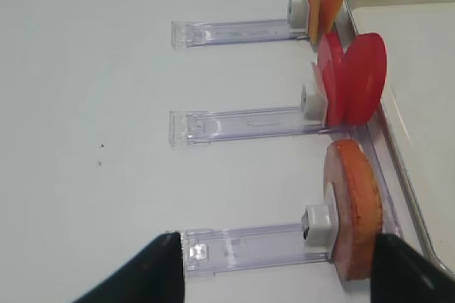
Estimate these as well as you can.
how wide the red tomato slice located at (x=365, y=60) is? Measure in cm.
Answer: Just about 3.5 cm.
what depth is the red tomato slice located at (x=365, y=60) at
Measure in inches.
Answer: I'd say 13.4 in.
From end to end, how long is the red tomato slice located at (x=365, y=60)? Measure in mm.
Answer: It's 77 mm long.
